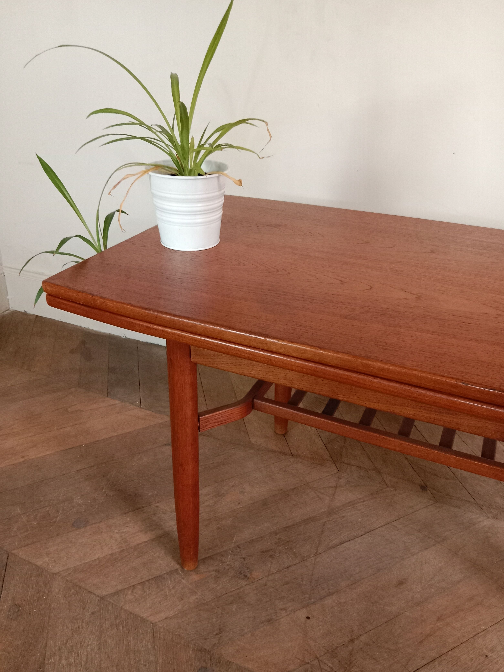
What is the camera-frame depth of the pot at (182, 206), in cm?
86.1
